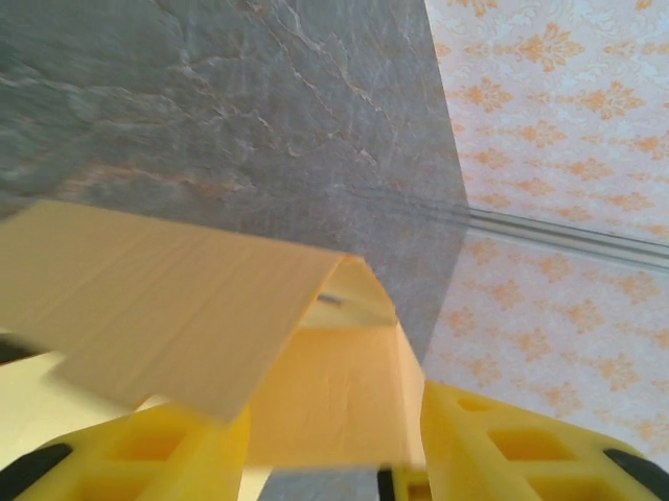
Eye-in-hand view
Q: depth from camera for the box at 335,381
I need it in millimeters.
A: 102 mm.
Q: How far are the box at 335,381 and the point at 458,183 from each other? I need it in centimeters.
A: 55.9 cm.
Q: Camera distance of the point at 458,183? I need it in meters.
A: 0.610 m.
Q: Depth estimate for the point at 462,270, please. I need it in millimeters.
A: 765 mm.
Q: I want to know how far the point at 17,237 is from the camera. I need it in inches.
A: 4.5 in.
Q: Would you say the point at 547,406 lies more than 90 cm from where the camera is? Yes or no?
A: No.
